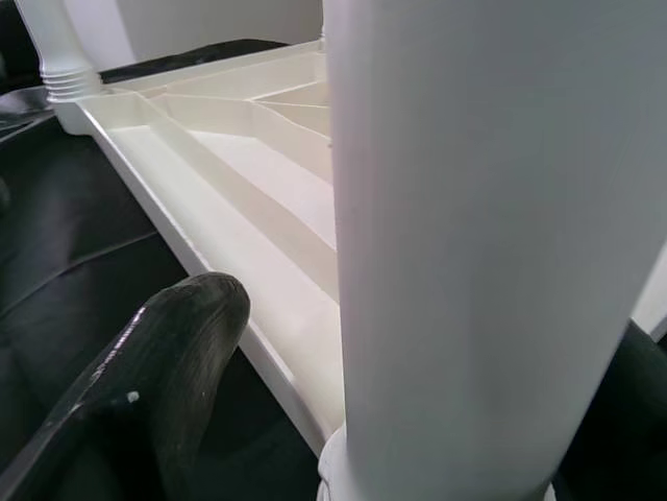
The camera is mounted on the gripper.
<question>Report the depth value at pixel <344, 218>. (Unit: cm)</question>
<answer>5.7</answer>
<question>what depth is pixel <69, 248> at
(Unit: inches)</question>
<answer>10.2</answer>
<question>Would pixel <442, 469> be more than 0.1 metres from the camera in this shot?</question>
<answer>no</answer>
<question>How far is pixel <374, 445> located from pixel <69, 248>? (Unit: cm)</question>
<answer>26.1</answer>
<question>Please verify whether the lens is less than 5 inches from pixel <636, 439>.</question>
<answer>yes</answer>
